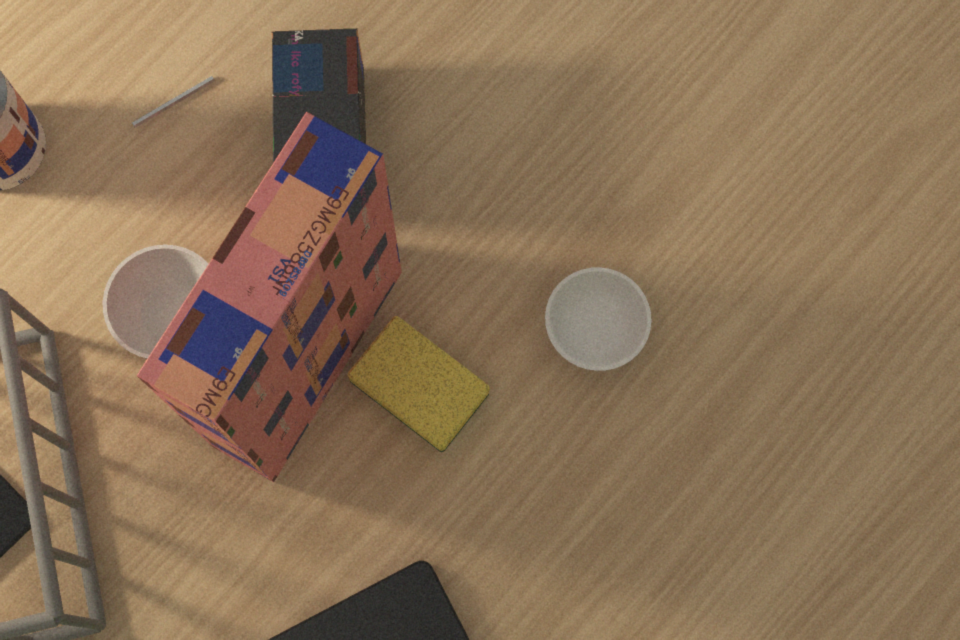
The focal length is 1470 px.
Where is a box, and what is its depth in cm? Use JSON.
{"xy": [282, 300], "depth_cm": 86.4}
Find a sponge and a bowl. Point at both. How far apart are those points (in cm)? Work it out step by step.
Sponge: at (418, 383), depth ≈ 109.8 cm
Bowl: at (598, 319), depth ≈ 113.3 cm
Gap across the image ≈ 14.5 cm
Depth gap = 113.3 - 109.8 = 3.5 cm
Total distance = √(gap across the image² + depth gap²) = √(14.5² + 3.5²) = 14.9 cm
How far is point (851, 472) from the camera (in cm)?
111.0
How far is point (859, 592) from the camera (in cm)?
108.9
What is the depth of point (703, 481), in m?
1.108
